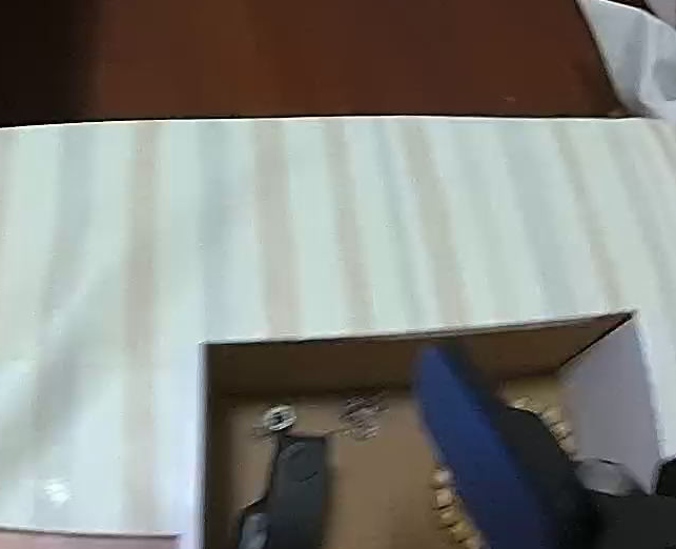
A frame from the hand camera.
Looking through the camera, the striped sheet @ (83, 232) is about twenty-nine centimetres away.
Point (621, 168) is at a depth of thirty-seven centimetres.
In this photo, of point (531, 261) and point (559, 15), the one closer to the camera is point (531, 261).
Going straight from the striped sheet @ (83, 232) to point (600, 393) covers twenty-five centimetres.
